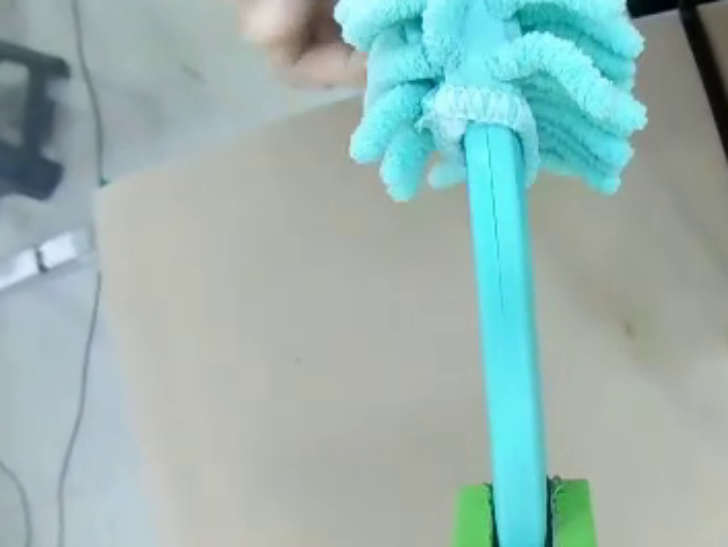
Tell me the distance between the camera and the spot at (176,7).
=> Depth: 1.61 m.
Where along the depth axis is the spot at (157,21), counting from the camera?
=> 1.62 m.
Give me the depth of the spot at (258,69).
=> I'd say 1.53 m.
